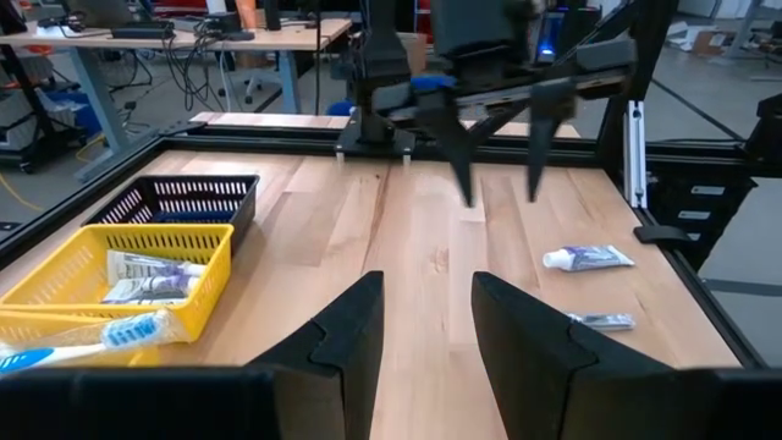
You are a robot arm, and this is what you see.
lateral offset of the tube at (161, 291) from the gripper fingers (millimetres)? Left: 225 mm
lateral offset of the yellow bin at (64, 287) from the gripper fingers (millimetres)? Left: 317 mm
lateral offset of the toiletry at (574, 258) from the gripper fingers (millimetres)? Right: 177 mm
